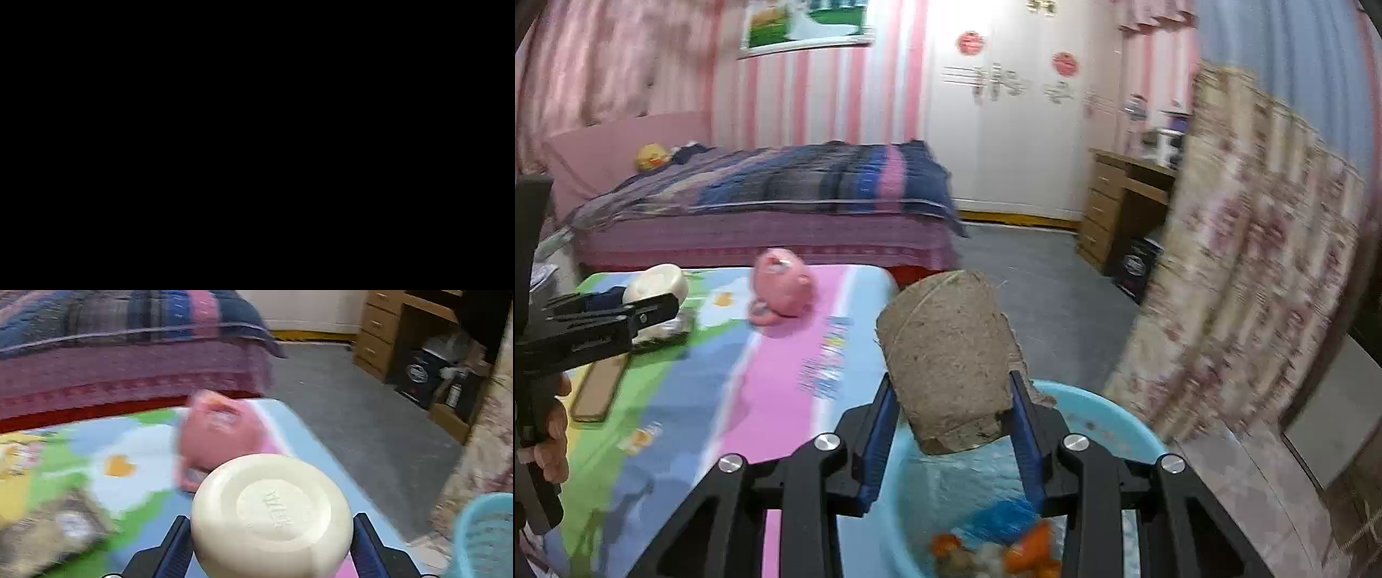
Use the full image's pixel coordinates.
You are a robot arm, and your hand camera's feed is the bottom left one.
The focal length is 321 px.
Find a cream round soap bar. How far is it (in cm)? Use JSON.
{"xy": [271, 527], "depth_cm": 10.0}
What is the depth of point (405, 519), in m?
1.002
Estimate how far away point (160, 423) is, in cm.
39.5
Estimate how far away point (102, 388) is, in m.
0.937
